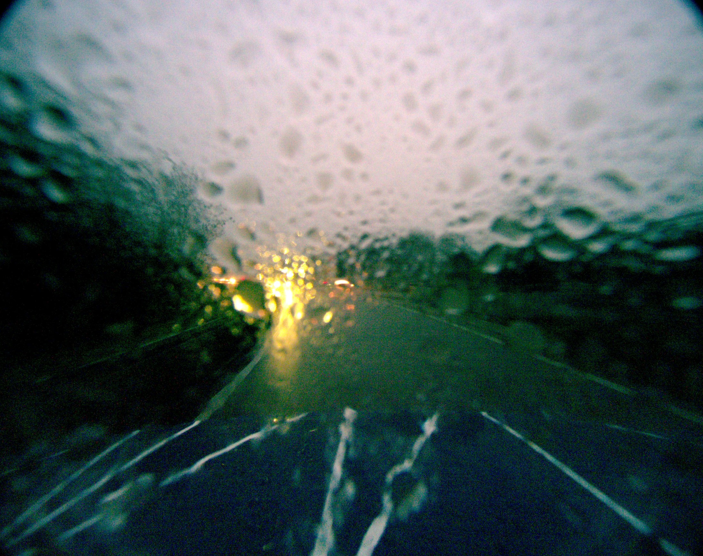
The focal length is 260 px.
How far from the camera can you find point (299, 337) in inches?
301

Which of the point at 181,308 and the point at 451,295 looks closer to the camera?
the point at 451,295

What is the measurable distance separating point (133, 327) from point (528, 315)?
53.6 feet

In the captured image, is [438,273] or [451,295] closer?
[451,295]

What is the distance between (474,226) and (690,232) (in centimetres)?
3925

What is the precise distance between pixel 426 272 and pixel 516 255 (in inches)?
1305

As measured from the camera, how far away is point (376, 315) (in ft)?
30.9

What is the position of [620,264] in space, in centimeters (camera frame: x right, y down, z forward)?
(3270, -166, 3124)

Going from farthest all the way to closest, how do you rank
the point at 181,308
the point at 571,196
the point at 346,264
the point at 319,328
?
the point at 346,264 > the point at 571,196 > the point at 181,308 > the point at 319,328

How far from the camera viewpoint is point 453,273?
6066 cm

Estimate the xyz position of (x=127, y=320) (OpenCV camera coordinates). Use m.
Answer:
(-9.60, 1.82, 11.09)

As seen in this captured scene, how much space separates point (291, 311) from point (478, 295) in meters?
9.17

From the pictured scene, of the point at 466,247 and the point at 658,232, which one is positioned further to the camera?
the point at 466,247

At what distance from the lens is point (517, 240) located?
36.7 meters

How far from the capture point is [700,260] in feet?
87.9

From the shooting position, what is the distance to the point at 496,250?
42143mm

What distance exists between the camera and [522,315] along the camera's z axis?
7403 mm

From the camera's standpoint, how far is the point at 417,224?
202 feet

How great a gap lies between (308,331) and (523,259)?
45.8 m

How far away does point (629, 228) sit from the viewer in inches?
1187

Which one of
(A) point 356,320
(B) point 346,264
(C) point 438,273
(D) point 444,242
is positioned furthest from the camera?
(B) point 346,264

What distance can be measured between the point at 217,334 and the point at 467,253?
67.2m

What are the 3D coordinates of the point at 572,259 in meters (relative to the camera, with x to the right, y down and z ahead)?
(31.05, -2.53, 36.14)
